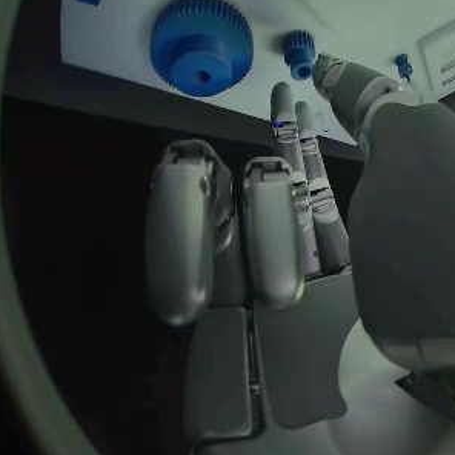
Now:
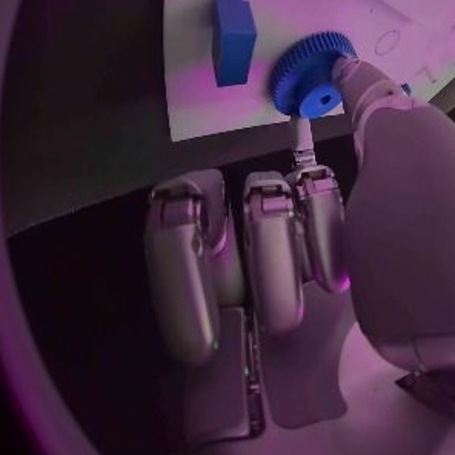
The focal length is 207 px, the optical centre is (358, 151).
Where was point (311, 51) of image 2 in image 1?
[196, 13]
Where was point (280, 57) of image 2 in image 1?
[164, 8]
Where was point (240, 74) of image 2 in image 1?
out of view
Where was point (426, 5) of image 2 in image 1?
[340, 6]
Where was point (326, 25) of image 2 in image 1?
out of view
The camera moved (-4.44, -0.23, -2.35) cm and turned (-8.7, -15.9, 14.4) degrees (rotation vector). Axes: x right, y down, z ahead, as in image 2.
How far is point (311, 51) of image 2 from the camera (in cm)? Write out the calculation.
In image 1: (196, 13)
Lens distortion: too large to triangulate
Depth ≈ 10.7 cm
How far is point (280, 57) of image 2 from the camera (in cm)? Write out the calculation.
In image 1: (164, 8)
Lens distortion: too large to triangulate
Depth ≈ 10.9 cm
